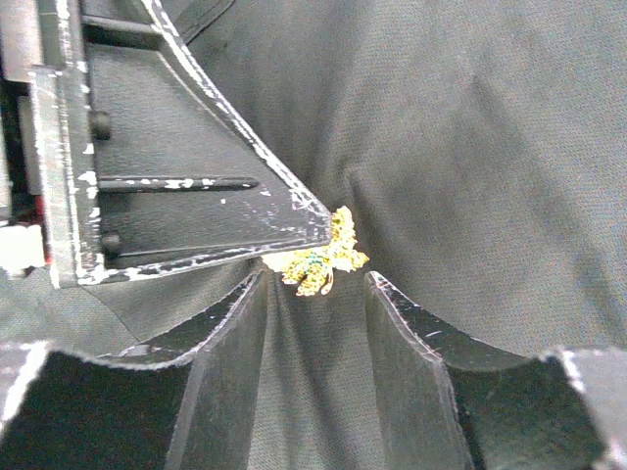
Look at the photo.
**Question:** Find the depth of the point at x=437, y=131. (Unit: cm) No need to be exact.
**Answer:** roughly 18 cm

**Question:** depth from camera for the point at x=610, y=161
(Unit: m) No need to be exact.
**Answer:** roughly 0.16 m

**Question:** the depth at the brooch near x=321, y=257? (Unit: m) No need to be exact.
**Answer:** roughly 0.18 m

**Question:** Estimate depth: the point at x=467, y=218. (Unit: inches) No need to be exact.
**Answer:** roughly 7 in

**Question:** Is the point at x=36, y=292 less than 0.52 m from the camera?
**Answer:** yes

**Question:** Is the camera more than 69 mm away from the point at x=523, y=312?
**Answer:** yes

